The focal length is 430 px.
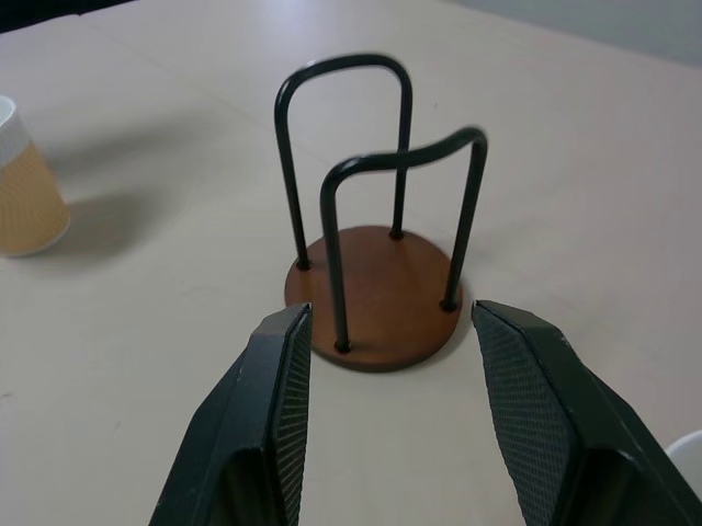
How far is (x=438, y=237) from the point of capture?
0.291 meters

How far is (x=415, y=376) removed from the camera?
0.222 metres

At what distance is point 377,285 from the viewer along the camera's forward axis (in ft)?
0.813

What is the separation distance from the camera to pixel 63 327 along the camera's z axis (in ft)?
0.814

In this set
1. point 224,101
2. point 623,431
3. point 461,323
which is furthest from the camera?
point 224,101

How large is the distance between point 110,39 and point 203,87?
0.671ft

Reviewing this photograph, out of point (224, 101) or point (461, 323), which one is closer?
point (461, 323)

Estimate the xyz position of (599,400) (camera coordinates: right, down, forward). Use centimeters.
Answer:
(3.8, 2.1, 6.5)

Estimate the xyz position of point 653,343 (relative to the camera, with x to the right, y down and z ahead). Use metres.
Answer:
(0.168, 0.044, 0.233)

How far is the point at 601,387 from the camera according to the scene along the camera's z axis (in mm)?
67

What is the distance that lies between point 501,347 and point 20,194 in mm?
310

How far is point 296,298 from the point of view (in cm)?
24.4

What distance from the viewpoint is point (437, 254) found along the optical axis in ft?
0.866

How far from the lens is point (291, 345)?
3.04 inches

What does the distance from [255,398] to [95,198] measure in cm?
32.2

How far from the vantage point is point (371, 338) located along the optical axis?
224mm

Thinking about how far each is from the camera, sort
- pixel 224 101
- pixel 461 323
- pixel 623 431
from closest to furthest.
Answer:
pixel 623 431 < pixel 461 323 < pixel 224 101

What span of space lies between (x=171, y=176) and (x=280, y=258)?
0.442ft

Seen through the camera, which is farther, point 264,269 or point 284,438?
point 264,269

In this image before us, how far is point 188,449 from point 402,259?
210mm

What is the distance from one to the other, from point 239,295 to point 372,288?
0.080 meters

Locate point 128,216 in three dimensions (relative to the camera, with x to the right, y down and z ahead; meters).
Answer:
(-0.158, -0.034, 0.313)
